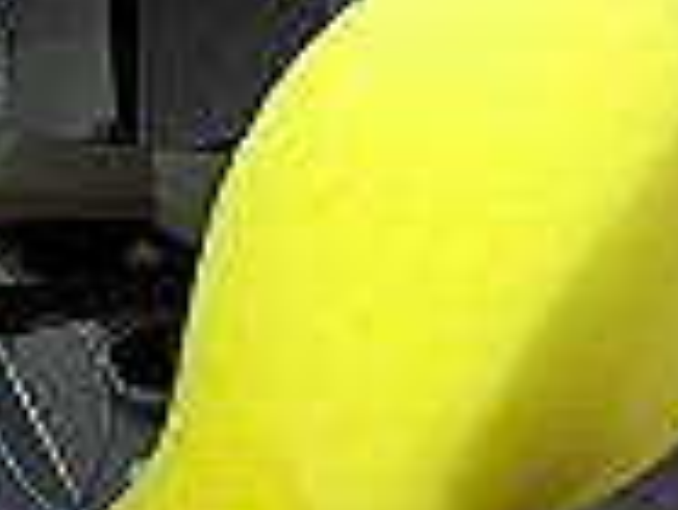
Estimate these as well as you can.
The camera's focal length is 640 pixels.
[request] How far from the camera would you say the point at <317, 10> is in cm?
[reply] 50.4cm.
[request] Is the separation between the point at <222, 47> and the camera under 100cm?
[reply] Yes.
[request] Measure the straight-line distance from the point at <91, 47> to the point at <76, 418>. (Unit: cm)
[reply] 32.2cm.
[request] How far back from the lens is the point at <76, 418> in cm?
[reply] 51.8cm.
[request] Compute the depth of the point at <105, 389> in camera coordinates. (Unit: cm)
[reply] 50.3cm.
